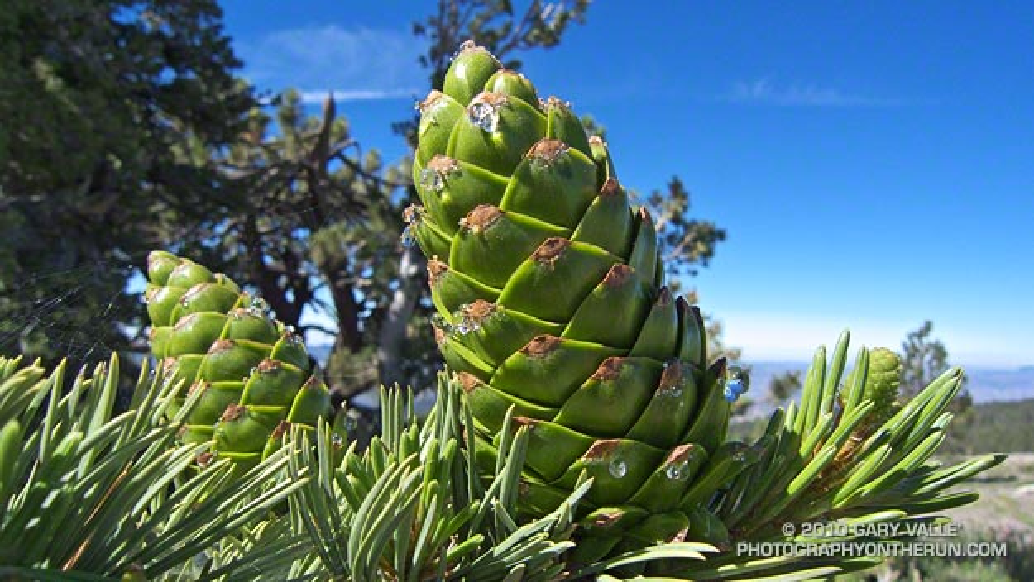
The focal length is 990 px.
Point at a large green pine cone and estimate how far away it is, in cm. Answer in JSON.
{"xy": [560, 306], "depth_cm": 20.9}
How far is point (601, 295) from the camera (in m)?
0.208
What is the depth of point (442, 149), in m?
0.210
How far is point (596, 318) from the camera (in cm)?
20.9
